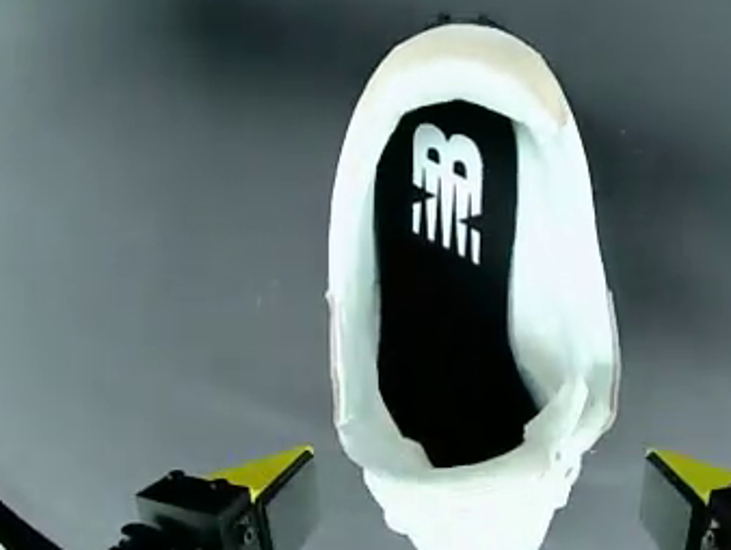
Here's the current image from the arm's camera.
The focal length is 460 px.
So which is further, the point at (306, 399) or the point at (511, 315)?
The point at (306, 399)
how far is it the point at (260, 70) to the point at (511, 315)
17.8 centimetres
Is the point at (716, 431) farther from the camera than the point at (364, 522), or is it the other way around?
The point at (364, 522)
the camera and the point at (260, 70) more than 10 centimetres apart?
Yes
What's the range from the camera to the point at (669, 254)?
20.1 centimetres
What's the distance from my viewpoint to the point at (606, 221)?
20.4 centimetres
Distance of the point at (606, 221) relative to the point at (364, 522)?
25.5 centimetres
